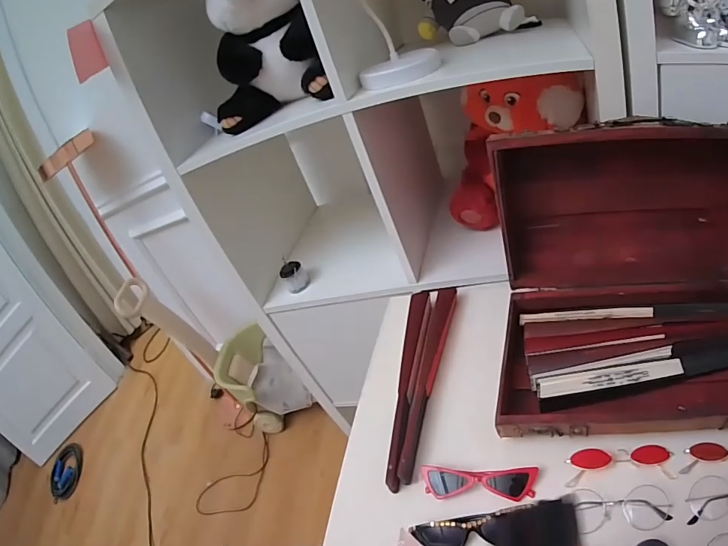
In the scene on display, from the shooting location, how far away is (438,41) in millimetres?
746

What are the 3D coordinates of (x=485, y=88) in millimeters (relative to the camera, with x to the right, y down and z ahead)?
(185, -314, 710)

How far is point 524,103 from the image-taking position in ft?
2.20

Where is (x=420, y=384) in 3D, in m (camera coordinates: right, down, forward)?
(0.075, 0.152, 0.614)

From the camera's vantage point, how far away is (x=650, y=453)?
1.359ft

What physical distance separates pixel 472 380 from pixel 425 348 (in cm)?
8.6

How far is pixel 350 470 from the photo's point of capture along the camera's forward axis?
568 millimetres

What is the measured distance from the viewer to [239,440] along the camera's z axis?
1721 mm

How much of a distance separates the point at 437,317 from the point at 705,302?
407 mm

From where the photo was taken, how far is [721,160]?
535 millimetres

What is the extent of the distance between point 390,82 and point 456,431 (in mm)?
488

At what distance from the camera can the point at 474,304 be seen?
2.383ft

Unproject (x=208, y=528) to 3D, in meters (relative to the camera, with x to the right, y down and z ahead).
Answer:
(-0.637, 0.885, 1.444)

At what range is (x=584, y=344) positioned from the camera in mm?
550

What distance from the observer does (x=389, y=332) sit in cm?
71.2

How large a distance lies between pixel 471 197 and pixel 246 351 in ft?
3.63
